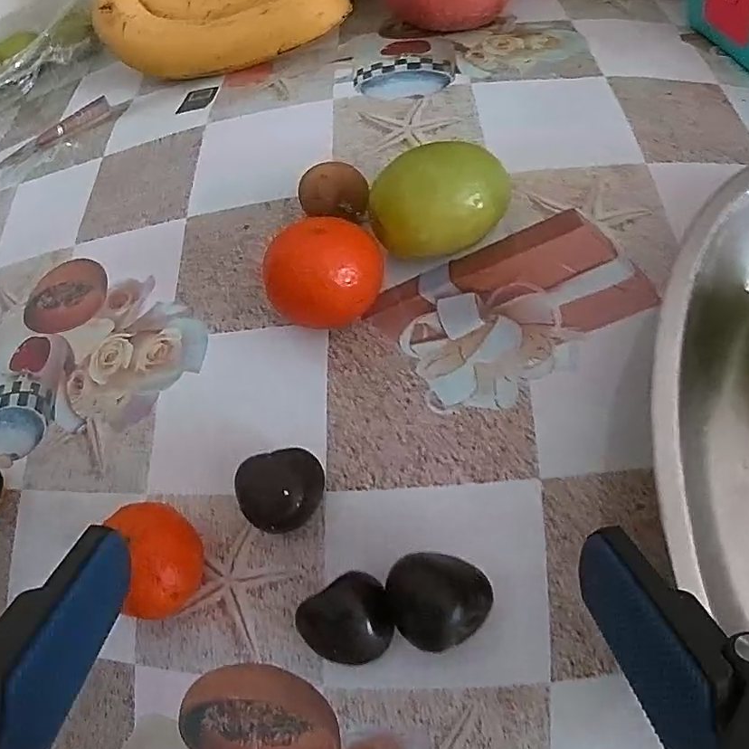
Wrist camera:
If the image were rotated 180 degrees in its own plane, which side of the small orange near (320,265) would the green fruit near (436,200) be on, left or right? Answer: Left.
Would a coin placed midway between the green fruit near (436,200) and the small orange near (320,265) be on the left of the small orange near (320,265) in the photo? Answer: No.
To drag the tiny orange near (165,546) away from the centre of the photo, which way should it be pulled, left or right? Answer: Left.
